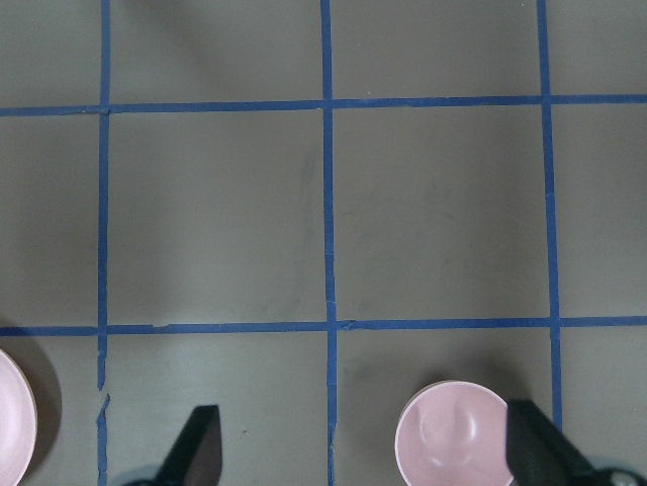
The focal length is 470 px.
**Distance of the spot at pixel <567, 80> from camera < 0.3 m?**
no

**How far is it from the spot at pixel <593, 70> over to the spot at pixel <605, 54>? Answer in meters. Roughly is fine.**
0.02

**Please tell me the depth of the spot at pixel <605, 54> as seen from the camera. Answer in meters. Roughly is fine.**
0.50

